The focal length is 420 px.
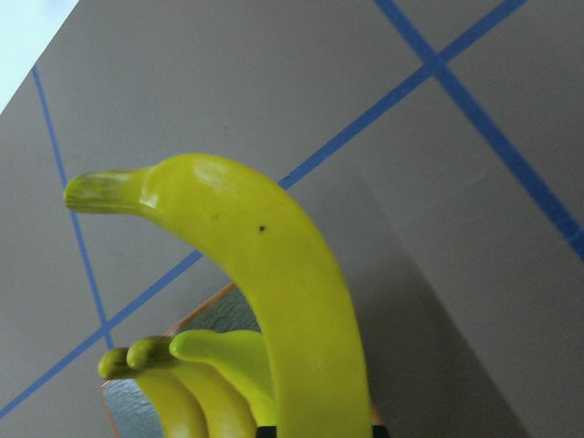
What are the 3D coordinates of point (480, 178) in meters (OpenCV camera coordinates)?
(0.115, -0.026, 0.259)

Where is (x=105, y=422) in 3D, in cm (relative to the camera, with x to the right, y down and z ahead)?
(-19.2, 20.8, 43.4)

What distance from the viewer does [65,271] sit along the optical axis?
1.645ft

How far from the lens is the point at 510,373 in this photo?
0.785 feet

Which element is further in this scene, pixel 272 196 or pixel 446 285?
pixel 446 285

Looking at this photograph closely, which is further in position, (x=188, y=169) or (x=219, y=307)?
(x=219, y=307)

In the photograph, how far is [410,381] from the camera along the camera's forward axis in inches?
10.60

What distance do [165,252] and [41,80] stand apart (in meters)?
0.357

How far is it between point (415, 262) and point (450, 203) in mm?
44

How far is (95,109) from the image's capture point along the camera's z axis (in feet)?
1.636

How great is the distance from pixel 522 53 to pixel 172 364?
0.901ft

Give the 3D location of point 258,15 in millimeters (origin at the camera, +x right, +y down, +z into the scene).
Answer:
(-29, -181, 372)

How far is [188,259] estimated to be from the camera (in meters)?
0.390

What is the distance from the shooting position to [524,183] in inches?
9.67

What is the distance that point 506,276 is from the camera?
9.67 inches

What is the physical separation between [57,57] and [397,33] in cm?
47.1

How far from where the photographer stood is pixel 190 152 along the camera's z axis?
1.320ft

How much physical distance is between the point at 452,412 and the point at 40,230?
51.7 centimetres

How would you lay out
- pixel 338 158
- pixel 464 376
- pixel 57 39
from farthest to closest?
1. pixel 57 39
2. pixel 338 158
3. pixel 464 376

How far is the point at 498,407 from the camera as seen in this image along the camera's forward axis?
0.790ft

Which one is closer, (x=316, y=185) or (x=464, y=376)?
(x=464, y=376)

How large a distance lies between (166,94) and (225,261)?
1.096 feet

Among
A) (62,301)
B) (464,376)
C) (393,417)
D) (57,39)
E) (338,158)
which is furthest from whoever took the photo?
(57,39)
